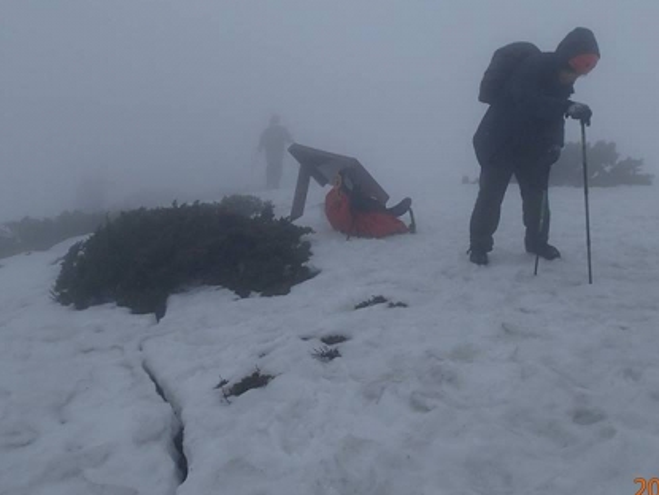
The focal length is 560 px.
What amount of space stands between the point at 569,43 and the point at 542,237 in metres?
2.13

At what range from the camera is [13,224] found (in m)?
16.5

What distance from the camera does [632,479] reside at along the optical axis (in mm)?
2628

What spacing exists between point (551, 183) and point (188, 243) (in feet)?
33.9

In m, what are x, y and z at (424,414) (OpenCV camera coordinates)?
(0.57, 0.99, 3.35)

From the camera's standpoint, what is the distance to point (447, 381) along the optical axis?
12.1 feet

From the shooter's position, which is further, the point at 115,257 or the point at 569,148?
the point at 569,148

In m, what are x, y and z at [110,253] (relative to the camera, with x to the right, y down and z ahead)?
(-2.54, 0.05, 6.67)

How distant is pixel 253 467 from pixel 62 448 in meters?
1.26

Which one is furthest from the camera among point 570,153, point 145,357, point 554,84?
point 570,153

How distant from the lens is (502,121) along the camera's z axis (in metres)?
5.96

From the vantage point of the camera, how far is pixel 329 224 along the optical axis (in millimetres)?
9176

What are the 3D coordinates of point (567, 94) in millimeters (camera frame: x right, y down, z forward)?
(2610, -1676, 5864)

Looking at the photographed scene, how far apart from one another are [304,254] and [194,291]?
1361 millimetres

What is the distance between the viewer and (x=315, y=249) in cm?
782

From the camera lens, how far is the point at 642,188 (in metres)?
12.3

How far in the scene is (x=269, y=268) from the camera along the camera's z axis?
254 inches

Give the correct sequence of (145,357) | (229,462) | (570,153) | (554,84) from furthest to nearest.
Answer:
(570,153), (554,84), (145,357), (229,462)

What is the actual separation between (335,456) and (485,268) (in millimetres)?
3665

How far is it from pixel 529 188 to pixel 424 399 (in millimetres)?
3587

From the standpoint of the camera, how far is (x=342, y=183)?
28.0 ft

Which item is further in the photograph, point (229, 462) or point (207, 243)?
point (207, 243)
